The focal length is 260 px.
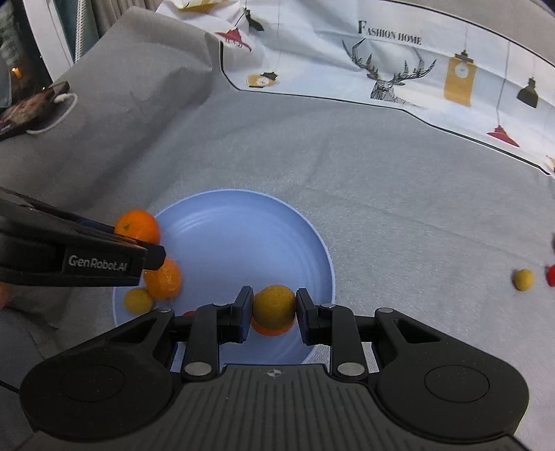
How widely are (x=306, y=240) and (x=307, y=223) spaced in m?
0.015

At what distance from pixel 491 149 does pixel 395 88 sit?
0.209 meters

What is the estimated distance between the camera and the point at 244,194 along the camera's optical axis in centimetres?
25.1

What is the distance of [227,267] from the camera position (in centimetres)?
22.8

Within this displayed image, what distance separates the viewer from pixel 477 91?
331 millimetres

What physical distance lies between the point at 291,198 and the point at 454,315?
206 mm

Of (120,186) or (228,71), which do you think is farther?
(228,71)

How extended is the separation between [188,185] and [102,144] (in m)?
0.119

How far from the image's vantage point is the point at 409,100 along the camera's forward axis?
0.379 m

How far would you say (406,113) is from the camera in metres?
0.353

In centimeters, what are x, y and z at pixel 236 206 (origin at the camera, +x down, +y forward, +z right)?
(-2.5, 25.5, -3.9)

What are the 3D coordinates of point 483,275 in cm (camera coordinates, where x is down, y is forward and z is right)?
(4.5, 20.6, 21.8)

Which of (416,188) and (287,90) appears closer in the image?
(416,188)

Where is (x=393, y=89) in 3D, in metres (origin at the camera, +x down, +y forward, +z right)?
(-0.268, 0.397, 0.220)

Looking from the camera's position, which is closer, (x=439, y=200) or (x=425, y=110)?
(x=439, y=200)

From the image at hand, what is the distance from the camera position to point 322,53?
418 mm

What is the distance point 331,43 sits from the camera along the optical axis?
39.8 centimetres

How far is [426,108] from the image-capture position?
361 mm

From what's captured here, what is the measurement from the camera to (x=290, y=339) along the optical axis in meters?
0.187

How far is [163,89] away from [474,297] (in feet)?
1.445

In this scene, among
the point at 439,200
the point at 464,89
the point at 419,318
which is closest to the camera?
the point at 419,318

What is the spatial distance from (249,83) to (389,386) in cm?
50.7

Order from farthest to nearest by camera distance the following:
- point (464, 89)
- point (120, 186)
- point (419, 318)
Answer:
point (464, 89)
point (120, 186)
point (419, 318)
